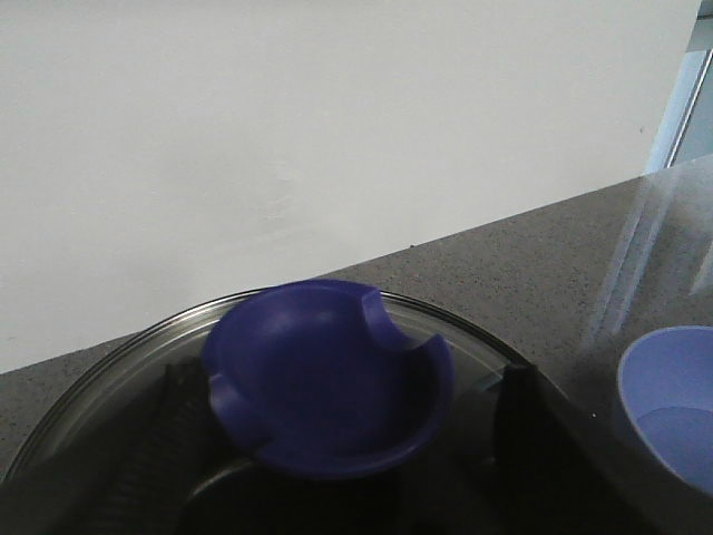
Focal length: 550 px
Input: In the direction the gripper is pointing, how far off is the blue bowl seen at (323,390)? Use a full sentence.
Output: Moving straight along its axis, the tool tip reaches the level of the blue bowl seen at (323,390) after 0.011 metres.
